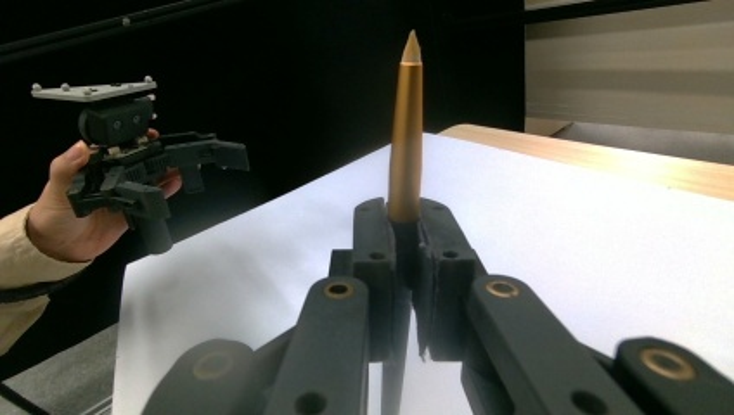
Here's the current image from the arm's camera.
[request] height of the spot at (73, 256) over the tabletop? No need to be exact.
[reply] 4 in
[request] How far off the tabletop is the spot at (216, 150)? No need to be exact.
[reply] 5 in
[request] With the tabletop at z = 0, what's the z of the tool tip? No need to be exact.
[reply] 6 in
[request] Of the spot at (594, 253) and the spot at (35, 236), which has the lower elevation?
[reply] the spot at (594, 253)
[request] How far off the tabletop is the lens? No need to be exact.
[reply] 9 in
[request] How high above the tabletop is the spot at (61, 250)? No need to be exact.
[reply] 4 in
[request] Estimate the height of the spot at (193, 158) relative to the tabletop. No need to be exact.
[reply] 5 in
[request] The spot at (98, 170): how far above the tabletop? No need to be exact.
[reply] 6 in
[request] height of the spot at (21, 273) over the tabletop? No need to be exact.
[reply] 4 in
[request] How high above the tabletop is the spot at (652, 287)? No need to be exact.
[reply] 0 in
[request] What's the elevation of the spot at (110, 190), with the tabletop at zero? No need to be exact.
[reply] 6 in
